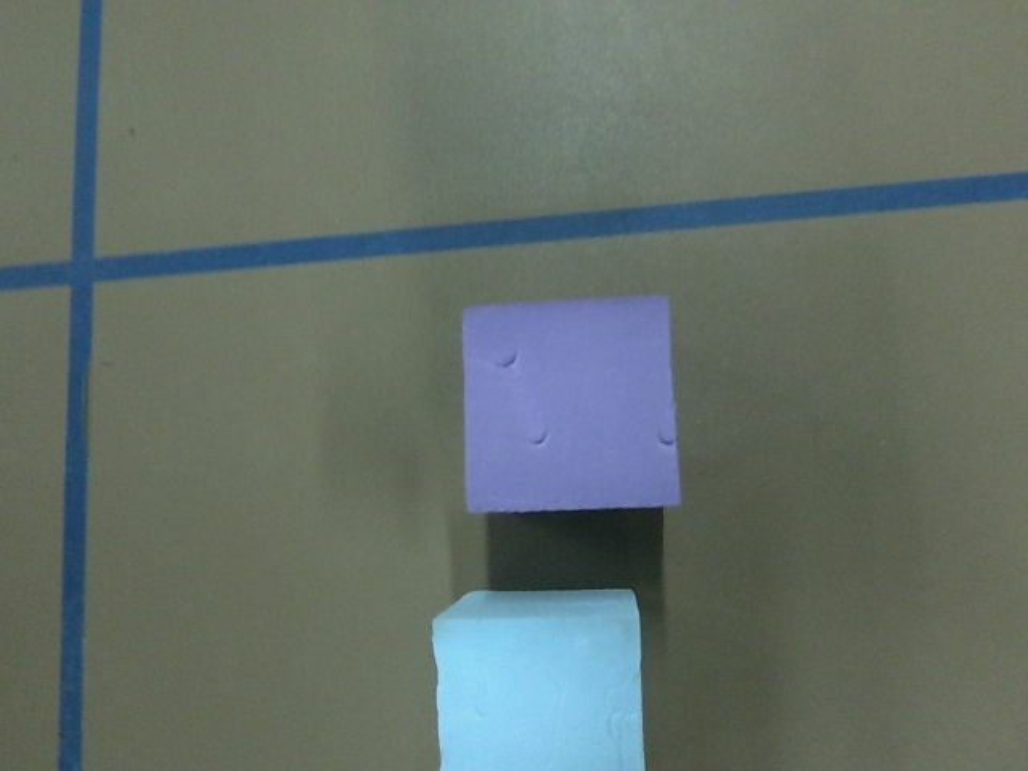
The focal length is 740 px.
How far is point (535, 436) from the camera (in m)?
0.212
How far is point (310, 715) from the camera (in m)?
0.271
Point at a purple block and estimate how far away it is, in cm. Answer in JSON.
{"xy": [571, 402], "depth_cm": 21.3}
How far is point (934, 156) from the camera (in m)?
0.269
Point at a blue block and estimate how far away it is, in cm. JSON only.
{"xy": [540, 683], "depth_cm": 20.4}
